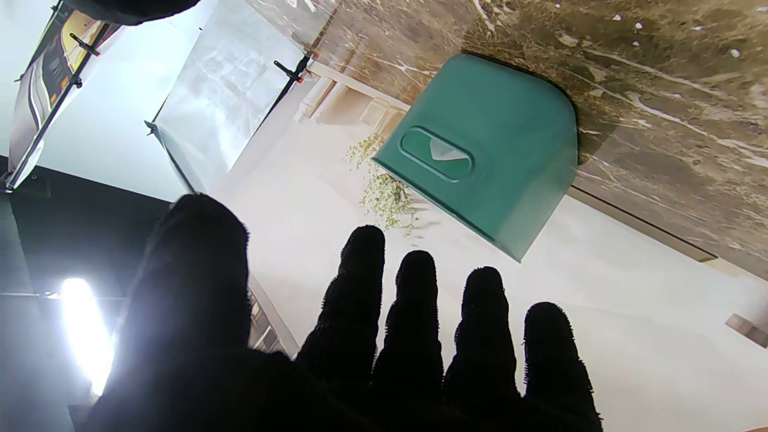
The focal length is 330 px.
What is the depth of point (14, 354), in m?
2.123
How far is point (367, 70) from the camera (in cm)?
66.4
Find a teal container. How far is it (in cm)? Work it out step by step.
Location: (481, 147)
Opposite edges: (445, 211), (537, 78)
Apparent size = sqrt((537 - 445)^2 + (211 - 78)^2) = 162 px
Physical size: about 14.3 cm
Depth = focal length * physical size / apparent size = 330 * 14.3 / 162 = 29.1 cm
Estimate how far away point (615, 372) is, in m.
0.485
